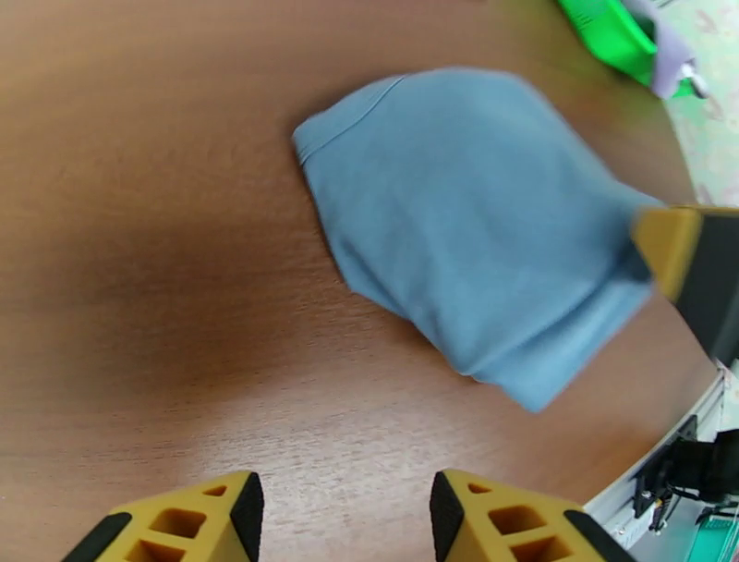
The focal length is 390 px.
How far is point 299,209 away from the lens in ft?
0.685

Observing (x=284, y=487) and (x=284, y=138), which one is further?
(x=284, y=138)

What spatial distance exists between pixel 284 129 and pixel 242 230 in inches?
2.61

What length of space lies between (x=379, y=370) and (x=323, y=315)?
43 millimetres

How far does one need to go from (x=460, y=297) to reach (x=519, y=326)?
0.032m

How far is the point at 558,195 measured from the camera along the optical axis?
15.8cm

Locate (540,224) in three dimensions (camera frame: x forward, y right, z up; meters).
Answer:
(0.161, 0.085, 0.031)

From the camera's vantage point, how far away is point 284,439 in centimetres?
19.1

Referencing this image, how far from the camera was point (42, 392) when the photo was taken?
150 millimetres

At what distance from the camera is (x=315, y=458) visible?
0.195 m

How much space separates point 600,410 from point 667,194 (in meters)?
0.328

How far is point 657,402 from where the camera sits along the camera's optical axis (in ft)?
1.019

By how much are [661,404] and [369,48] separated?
1.517 ft

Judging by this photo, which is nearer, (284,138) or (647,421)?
(284,138)

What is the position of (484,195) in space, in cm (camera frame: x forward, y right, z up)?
(16.8, 6.0, 4.4)

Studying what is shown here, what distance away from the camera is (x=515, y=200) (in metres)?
0.163

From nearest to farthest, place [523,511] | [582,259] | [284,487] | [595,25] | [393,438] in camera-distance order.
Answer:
1. [523,511]
2. [582,259]
3. [284,487]
4. [393,438]
5. [595,25]

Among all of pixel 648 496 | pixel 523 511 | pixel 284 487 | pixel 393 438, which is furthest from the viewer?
pixel 648 496

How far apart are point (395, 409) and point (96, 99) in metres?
0.263

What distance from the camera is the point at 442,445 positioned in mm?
219

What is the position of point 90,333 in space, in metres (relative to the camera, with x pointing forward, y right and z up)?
(0.165, -0.136, -0.022)

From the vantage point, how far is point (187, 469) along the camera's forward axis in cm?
17.3

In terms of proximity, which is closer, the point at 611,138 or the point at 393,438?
the point at 393,438
